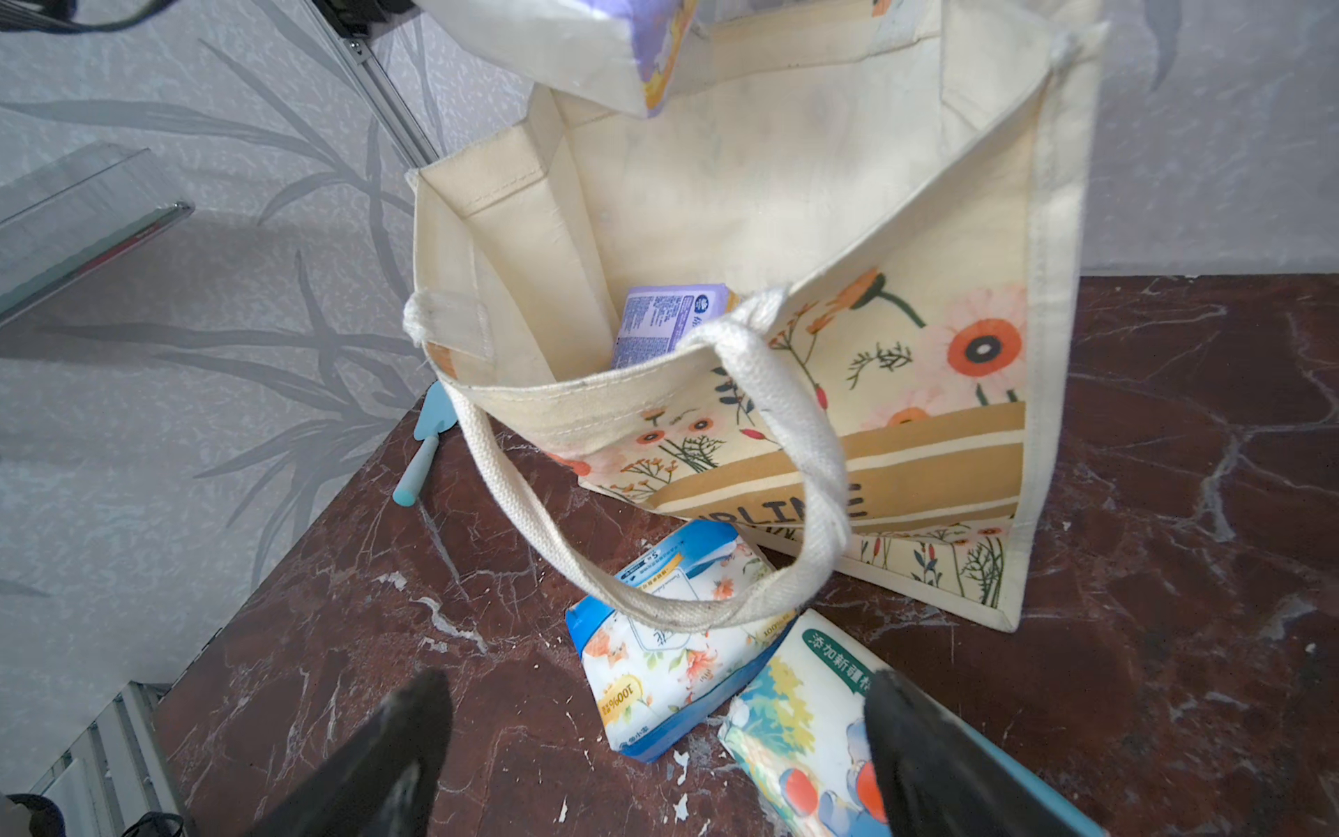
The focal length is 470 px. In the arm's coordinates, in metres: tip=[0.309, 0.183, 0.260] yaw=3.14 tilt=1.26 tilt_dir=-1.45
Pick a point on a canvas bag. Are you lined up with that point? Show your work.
Canvas bag: pixel (942, 449)
Spot straight below the gripper: (805, 820)
Gap right in the image ≈ 0.100 m
Gap up in the image ≈ 0.112 m
Image right, in the arm's axes = (cos(yaw), sin(yaw)) = (cos(3.14), sin(3.14)) = (-1.000, 0.002)
Image up, in the arm's axes = (-sin(yaw), cos(yaw)) = (-0.002, -1.000)
Move = gap right * image right + gap up * image up = 0.100 * (-1.000, 0.002) + 0.112 * (-0.002, -1.000) = (-0.100, -0.112) m
New position = tip + move = (0.309, 0.183) + (-0.100, -0.112) = (0.209, 0.071) m
Distance to move = sqrt((-0.100)^2 + (-0.112)^2) = 0.150 m
Lined up (within 0.02 m)? 0.150 >= 0.02, so no
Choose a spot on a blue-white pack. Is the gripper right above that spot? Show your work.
Blue-white pack: pixel (667, 667)
Spot straight below the gripper: (805, 820)
Gap right in the image ≈ -0.063 m
Gap up in the image ≈ 0.067 m
Image right, in the arm's axes = (cos(yaw), sin(yaw)) = (cos(3.14), sin(3.14)) = (-1.000, 0.002)
Image up, in the arm's axes = (-sin(yaw), cos(yaw)) = (-0.002, -1.000)
Move = gap right * image right + gap up * image up = -0.063 * (-1.000, 0.002) + 0.067 * (-0.002, -1.000) = (0.063, -0.067) m
New position = tip + move = (0.309, 0.183) + (0.063, -0.067) = (0.372, 0.116) m
Distance to move = sqrt(0.063^2 + (-0.067)^2) = 0.092 m
Lined up (within 0.02 m)? 0.092 >= 0.02, so no
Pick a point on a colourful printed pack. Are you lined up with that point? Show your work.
Colourful printed pack: pixel (805, 726)
Spot straight below the gripper: (805, 820)
Gap right in the image ≈ 0.008 m
Gap up in the image ≈ 0.035 m
Image right, in the arm's axes = (cos(yaw), sin(yaw)) = (cos(3.14), sin(3.14)) = (-1.000, 0.002)
Image up, in the arm's axes = (-sin(yaw), cos(yaw)) = (-0.002, -1.000)
Move = gap right * image right + gap up * image up = 0.008 * (-1.000, 0.002) + 0.035 * (-0.002, -1.000) = (-0.008, -0.035) m
New position = tip + move = (0.309, 0.183) + (-0.008, -0.035) = (0.301, 0.148) m
Distance to move = sqrt((-0.008)^2 + (-0.035)^2) = 0.036 m
Lined up (within 0.02 m)? 0.036 >= 0.02, so no
